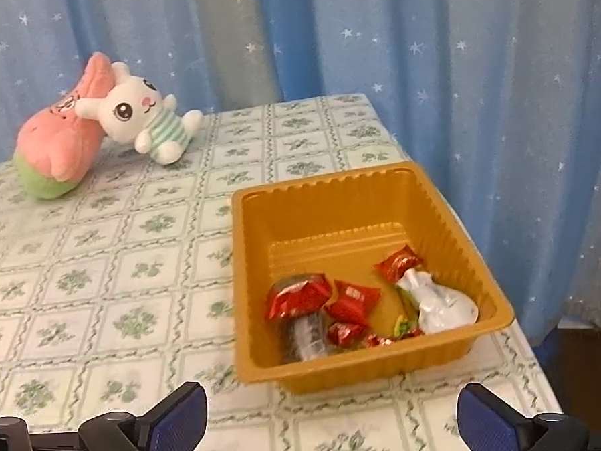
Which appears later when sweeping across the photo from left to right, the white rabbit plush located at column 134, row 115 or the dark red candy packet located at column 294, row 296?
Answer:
The dark red candy packet
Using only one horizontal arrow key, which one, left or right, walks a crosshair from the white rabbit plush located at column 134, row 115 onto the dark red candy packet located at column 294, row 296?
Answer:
Right
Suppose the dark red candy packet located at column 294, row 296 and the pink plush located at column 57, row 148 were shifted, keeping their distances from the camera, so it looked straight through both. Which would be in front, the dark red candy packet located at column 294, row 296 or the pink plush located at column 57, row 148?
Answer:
The dark red candy packet
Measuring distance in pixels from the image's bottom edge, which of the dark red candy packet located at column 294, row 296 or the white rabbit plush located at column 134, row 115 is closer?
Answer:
The dark red candy packet
